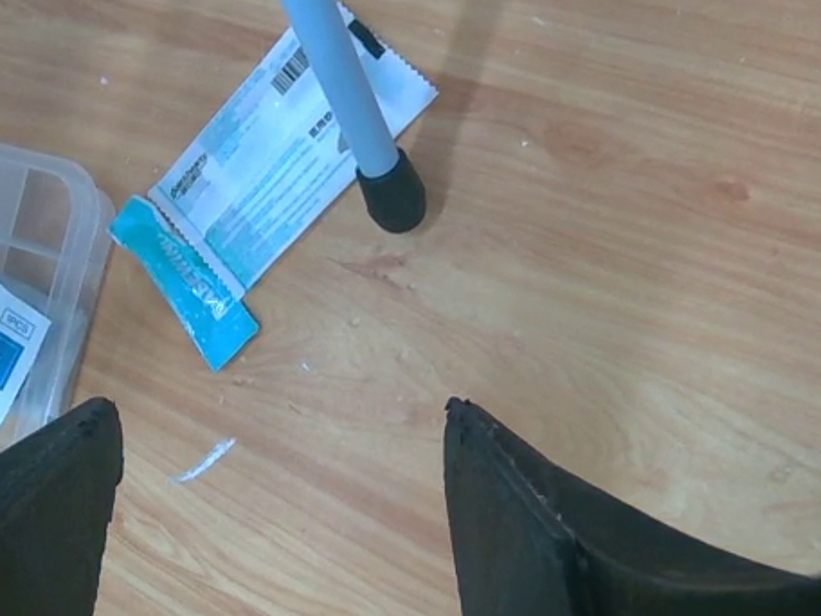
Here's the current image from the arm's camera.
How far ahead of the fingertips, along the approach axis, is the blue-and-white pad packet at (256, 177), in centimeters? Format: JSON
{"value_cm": 14.4}
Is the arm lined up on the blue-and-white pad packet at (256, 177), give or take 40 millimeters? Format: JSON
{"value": false}
